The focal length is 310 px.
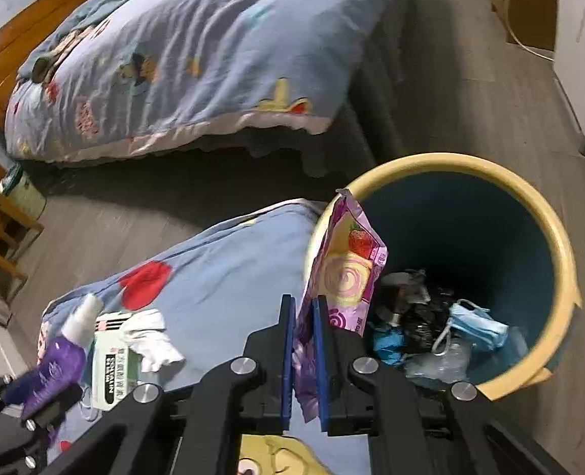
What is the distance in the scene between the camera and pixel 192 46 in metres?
0.421

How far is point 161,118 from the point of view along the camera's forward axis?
1.837 feet

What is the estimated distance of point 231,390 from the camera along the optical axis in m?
0.068

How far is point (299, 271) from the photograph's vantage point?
12.53 inches

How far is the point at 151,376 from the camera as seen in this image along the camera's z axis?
31.3 centimetres

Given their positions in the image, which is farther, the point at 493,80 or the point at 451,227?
the point at 493,80

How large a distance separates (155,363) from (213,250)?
0.153 meters

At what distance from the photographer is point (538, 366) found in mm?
168

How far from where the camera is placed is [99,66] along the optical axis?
57.3 cm

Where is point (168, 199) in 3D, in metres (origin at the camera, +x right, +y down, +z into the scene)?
(-0.360, -0.108, 0.854)

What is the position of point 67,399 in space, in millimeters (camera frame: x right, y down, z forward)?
(-145, 104, 141)

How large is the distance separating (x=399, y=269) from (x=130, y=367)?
0.385 meters

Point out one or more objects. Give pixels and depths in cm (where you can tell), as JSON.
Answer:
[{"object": "pink wrapper", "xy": [346, 275]}, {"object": "bin", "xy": [557, 245], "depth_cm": 21.2}]

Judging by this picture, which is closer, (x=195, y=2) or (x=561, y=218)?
(x=195, y=2)

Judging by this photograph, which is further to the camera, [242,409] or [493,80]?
[493,80]

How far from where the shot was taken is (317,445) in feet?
0.725

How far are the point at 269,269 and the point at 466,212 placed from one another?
0.785 feet

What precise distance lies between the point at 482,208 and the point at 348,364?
0.313m
